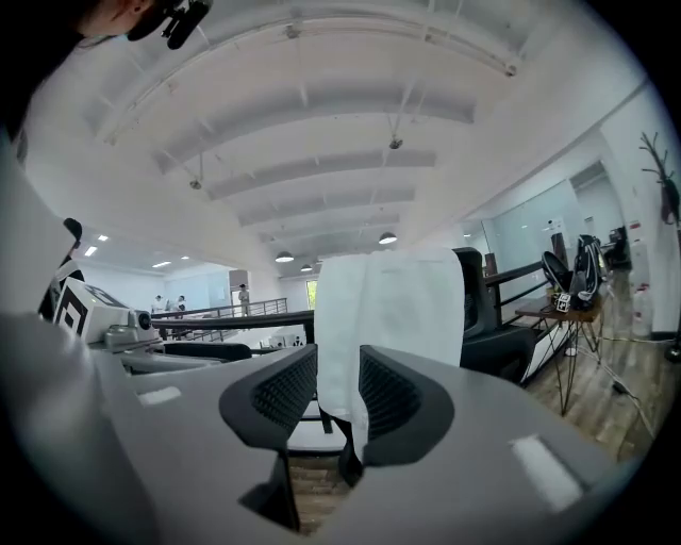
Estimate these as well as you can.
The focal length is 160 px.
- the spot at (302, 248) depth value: 6.54 m
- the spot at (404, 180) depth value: 3.84 m
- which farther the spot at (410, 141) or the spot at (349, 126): The spot at (410, 141)
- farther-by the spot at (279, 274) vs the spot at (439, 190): 3.40 m
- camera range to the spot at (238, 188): 3.15 m
